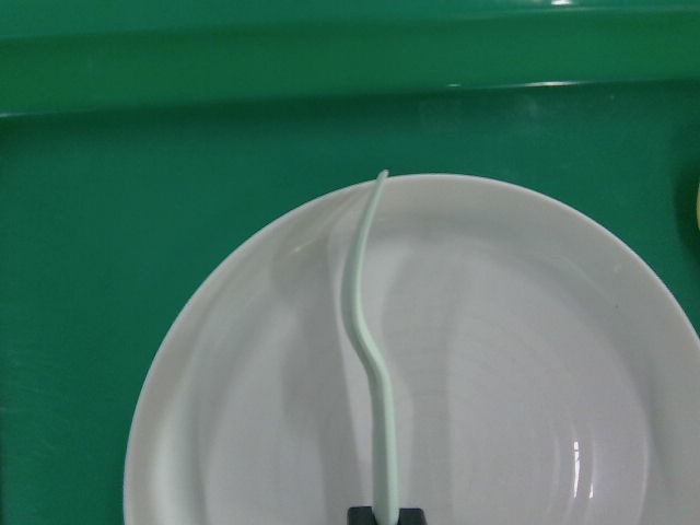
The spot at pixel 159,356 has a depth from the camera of 0.146m.
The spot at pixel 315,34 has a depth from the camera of 0.155m.
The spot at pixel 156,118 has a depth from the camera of 0.172m.
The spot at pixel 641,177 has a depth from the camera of 0.187m.
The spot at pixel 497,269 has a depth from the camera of 0.175m.
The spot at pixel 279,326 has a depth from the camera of 0.167m.
